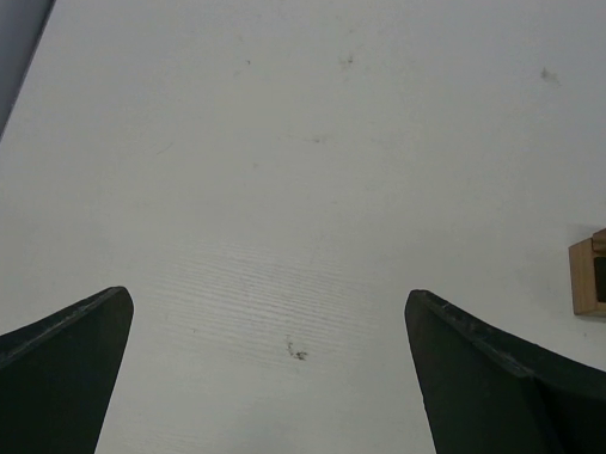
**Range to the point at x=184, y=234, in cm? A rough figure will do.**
38

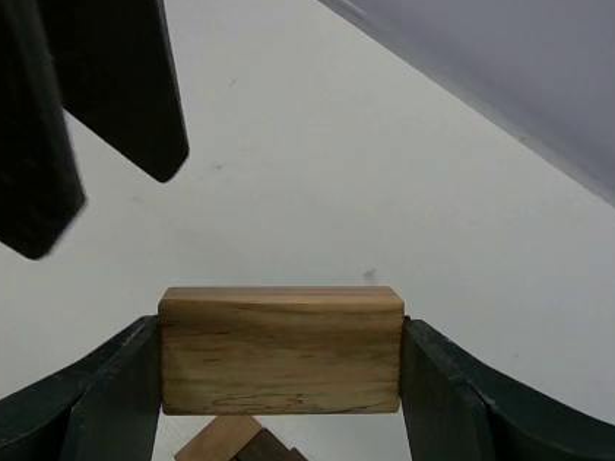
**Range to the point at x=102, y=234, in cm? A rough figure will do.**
53

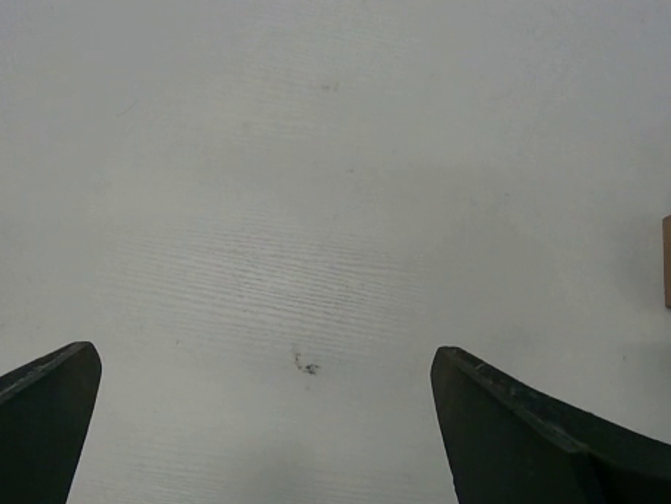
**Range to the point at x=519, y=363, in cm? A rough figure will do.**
35

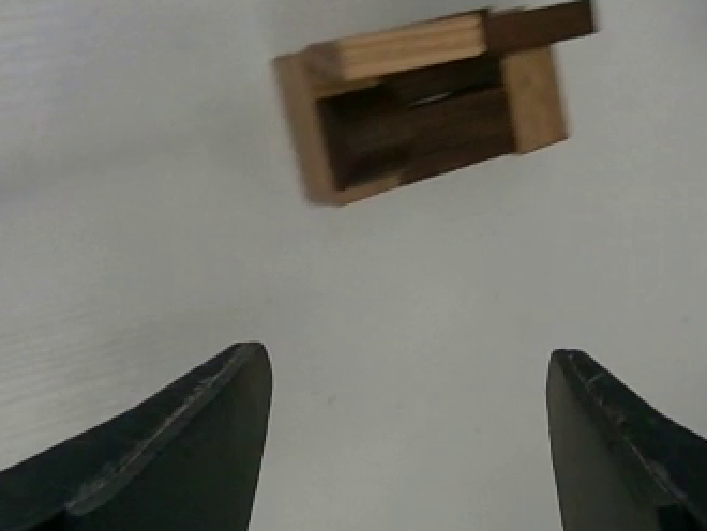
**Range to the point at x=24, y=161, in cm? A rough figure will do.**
30

